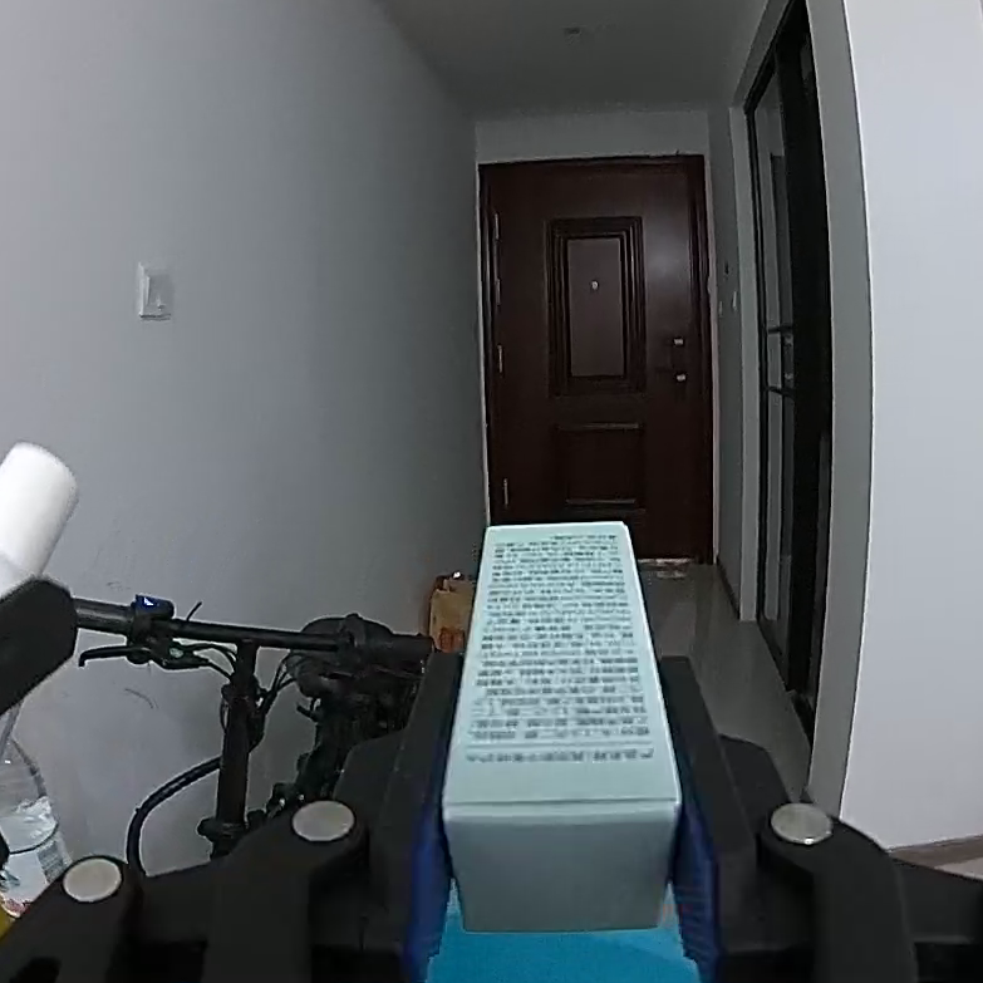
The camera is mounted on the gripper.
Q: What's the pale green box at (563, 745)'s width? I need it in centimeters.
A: 2.7 cm
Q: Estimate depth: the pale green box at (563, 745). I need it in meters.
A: 0.090 m
